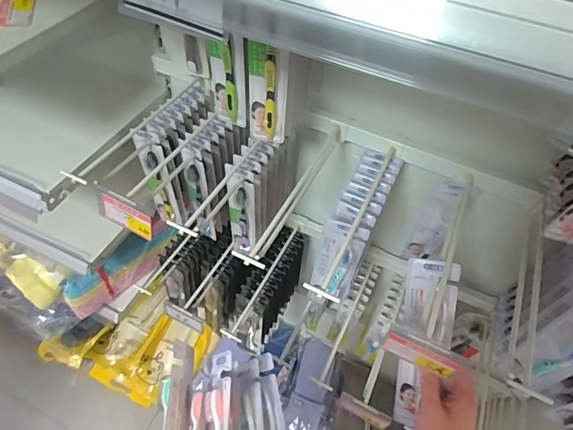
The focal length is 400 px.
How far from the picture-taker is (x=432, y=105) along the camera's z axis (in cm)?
55.7

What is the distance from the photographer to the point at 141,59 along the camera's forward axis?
0.684m

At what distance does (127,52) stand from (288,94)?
35.4cm

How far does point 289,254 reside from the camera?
0.816m

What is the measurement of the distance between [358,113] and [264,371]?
386mm

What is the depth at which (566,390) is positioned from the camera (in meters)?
0.578

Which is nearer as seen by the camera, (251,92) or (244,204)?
(251,92)

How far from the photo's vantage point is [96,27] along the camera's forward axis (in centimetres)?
56.4

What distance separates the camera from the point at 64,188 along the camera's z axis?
1.999 feet

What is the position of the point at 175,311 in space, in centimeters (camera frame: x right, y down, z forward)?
(-19.5, 16.9, 68.9)

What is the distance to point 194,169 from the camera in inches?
23.48

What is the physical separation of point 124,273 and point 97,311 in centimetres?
10.7

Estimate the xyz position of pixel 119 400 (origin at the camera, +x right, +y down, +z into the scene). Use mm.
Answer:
(-544, 603, 1270)

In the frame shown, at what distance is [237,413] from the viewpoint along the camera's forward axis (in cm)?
44.3

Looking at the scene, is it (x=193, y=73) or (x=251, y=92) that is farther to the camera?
(x=193, y=73)

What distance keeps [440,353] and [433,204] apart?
0.283 meters

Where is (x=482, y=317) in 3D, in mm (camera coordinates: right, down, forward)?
(375, 196, 771)

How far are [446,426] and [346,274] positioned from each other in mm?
222

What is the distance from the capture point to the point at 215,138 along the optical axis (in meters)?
0.598

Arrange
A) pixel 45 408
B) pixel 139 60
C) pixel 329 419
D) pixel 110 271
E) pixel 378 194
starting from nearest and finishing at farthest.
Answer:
1. pixel 378 194
2. pixel 139 60
3. pixel 110 271
4. pixel 329 419
5. pixel 45 408

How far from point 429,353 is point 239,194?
0.323 meters

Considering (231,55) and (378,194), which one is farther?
(378,194)

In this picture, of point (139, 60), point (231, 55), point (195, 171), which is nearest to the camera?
point (231, 55)
